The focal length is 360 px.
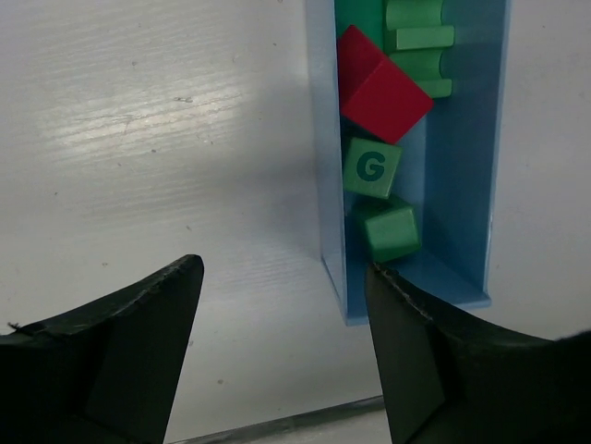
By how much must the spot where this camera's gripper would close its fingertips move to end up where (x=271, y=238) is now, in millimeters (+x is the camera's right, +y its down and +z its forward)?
(-10, -8, 88)

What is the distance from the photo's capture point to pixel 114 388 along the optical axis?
0.082 metres

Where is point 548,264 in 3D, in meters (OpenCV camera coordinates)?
(0.186, 0.028, 0.263)

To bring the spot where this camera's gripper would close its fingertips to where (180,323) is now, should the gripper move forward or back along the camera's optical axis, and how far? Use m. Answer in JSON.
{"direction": "back", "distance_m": 0.022}

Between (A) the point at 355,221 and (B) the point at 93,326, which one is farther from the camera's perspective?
(A) the point at 355,221

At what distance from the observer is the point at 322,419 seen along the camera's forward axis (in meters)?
0.283

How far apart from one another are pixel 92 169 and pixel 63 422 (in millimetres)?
180

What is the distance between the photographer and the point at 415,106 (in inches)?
7.03

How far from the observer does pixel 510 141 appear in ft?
0.769

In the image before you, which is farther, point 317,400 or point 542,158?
point 317,400

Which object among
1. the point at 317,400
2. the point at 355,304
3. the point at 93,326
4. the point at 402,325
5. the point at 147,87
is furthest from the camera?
the point at 317,400

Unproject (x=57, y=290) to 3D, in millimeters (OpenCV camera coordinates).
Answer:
(-155, 42, 234)

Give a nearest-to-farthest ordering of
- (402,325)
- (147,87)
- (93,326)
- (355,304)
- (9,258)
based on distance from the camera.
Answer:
1. (93,326)
2. (402,325)
3. (355,304)
4. (147,87)
5. (9,258)

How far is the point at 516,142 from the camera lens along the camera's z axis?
23.5 cm

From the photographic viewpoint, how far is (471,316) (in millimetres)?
87

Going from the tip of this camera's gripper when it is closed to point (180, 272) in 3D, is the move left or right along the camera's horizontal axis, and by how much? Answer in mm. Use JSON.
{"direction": "left", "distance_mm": 35}

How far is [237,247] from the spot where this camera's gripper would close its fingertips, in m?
0.093

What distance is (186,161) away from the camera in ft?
0.717

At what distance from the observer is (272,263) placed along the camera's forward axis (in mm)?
243

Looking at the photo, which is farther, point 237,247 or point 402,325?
point 237,247

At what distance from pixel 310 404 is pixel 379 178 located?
186 millimetres

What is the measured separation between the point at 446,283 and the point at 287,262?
0.326 ft

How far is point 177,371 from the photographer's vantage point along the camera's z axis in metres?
0.125

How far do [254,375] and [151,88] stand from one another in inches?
8.04

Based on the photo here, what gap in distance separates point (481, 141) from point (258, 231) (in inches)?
5.39

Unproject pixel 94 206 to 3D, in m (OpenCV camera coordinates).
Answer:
(-0.123, -0.011, 0.221)
